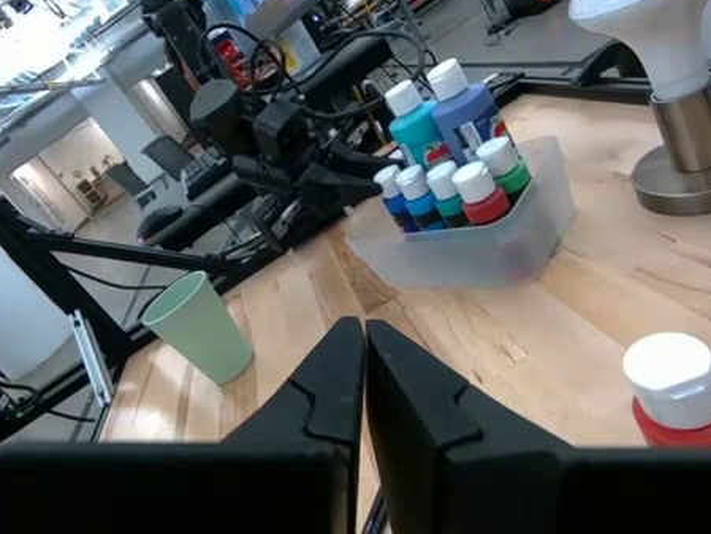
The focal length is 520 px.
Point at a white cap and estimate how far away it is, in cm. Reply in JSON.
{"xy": [669, 365], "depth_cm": 17.5}
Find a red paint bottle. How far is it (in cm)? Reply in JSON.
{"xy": [689, 414], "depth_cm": 17.0}
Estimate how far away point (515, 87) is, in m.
0.759
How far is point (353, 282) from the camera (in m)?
0.579
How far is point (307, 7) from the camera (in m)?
1.022
